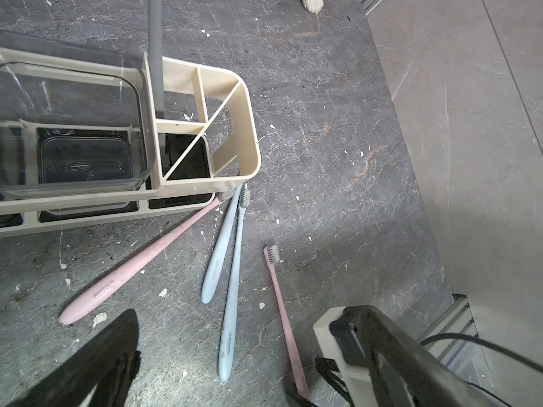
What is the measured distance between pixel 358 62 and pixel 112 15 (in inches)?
18.78

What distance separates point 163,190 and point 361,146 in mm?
414

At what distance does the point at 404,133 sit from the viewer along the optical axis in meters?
0.621

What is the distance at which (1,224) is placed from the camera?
0.146m

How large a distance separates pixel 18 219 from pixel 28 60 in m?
0.110

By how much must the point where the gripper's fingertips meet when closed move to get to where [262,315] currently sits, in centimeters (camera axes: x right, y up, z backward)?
(-0.2, -7.5, -17.3)

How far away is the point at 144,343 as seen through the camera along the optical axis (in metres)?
0.198

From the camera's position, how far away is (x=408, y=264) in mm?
462

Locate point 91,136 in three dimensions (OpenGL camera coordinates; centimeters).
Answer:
(-15.8, 5.5, -18.4)

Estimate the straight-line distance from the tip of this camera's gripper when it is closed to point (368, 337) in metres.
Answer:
0.047

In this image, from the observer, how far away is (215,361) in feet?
0.755

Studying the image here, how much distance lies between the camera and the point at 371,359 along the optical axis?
0.314 feet

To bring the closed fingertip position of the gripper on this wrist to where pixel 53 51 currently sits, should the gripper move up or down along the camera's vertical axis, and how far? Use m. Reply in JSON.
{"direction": "up", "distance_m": 0.126}

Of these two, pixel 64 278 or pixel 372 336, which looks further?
pixel 64 278

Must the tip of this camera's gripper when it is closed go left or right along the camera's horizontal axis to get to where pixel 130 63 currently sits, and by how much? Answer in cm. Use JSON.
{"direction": "left", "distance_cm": 7.7}

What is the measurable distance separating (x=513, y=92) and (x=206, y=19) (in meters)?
0.574

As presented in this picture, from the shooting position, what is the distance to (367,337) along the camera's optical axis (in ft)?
0.321

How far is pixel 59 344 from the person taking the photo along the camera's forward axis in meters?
0.165

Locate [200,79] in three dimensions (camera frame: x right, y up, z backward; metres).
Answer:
(-0.050, 0.081, -0.151)

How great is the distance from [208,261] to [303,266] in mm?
135

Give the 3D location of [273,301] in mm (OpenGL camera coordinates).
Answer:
(0, -110, -281)

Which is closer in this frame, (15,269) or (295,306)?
(15,269)

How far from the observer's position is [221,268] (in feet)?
0.827

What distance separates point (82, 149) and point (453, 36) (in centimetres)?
71.5

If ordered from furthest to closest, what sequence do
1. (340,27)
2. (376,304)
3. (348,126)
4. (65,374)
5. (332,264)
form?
(340,27), (348,126), (376,304), (332,264), (65,374)

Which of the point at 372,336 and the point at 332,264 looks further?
the point at 332,264

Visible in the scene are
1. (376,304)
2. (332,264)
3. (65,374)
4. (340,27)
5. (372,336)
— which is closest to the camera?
(65,374)
